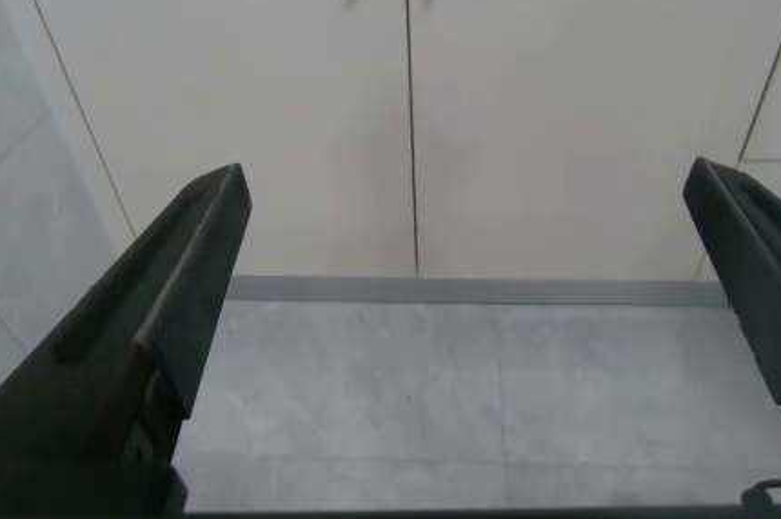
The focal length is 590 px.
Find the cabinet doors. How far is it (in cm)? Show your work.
Pixel: (402, 55)
Edge pixels: (68, 74), (407, 74)
Apparent size = 407 - 68 = 339 px
Real size ≈ 41.3 cm
Depth = focal length * real size / apparent size = 590 * 41.3 / 339 = 71.9 cm
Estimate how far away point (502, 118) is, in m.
0.727
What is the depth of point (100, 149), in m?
0.772
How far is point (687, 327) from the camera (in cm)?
96.7
